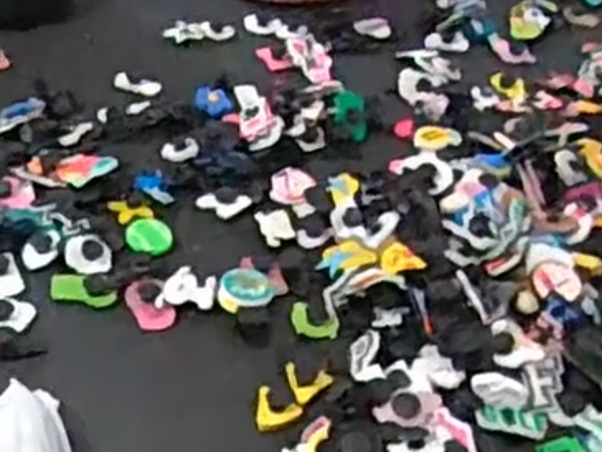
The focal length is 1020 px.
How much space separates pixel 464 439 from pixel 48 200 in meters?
0.249

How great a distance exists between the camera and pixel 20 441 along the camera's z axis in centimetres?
40.4

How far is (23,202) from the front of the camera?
530 mm

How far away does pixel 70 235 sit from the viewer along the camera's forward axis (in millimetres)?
517

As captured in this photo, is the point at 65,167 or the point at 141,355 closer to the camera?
the point at 141,355

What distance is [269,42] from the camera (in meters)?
0.725

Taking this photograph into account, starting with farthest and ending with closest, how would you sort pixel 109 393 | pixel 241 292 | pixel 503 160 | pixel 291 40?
pixel 291 40 > pixel 503 160 > pixel 241 292 > pixel 109 393

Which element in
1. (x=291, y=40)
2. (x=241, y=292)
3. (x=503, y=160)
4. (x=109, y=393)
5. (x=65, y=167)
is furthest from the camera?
(x=291, y=40)

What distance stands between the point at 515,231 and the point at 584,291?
5.0cm

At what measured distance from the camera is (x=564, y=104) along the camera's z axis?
2.280 ft

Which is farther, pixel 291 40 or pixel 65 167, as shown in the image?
pixel 291 40

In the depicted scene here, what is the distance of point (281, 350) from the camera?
484 millimetres

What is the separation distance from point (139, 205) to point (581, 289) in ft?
0.767

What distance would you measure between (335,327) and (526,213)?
0.145m

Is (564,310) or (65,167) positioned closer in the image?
(564,310)

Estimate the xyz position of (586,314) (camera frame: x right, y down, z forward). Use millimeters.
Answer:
(140, 43, 522)

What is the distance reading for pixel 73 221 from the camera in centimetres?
52.7

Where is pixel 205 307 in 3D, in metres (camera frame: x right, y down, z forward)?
(-0.047, 0.039, 0.495)

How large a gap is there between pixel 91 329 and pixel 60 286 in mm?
32

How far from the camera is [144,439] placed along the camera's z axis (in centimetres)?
43.5

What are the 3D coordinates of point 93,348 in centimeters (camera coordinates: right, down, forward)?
(-9.6, 5.7, 46.9)

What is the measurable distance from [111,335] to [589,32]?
51.6 cm

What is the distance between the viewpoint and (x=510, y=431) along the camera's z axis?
18.04 inches
